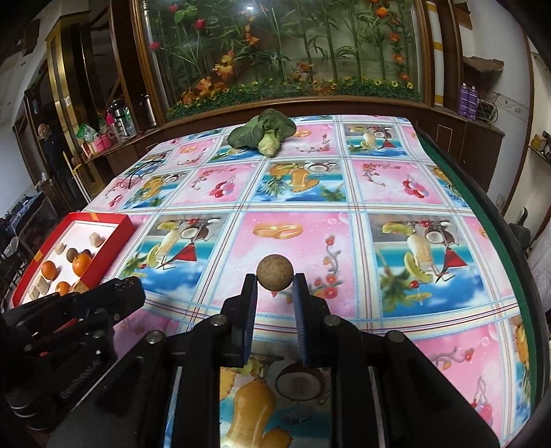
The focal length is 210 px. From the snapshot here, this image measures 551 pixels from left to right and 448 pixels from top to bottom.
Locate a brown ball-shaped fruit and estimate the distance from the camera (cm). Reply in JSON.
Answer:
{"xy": [274, 268], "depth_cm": 11.3}

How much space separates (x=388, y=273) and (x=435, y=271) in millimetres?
51

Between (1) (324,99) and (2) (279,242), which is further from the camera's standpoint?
(1) (324,99)

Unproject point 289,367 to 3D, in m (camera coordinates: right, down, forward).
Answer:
(0.011, 0.095, 0.122)

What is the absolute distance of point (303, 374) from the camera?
116 millimetres

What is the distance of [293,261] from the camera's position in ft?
0.631

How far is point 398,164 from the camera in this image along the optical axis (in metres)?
0.301

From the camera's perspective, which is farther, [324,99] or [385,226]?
[324,99]

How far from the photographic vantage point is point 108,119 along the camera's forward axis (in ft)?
4.250

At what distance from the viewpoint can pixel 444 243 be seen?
0.170 meters

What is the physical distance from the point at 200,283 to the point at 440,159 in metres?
0.462

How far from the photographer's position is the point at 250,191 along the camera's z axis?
0.966 ft

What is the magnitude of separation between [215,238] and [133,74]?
1.686 m

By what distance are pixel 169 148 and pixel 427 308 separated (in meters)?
0.664

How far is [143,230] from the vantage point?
0.268 metres

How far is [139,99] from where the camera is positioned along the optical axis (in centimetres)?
113.8

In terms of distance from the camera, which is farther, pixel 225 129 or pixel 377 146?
pixel 225 129

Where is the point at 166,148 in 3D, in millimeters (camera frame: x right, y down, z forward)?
(-321, -239, 551)
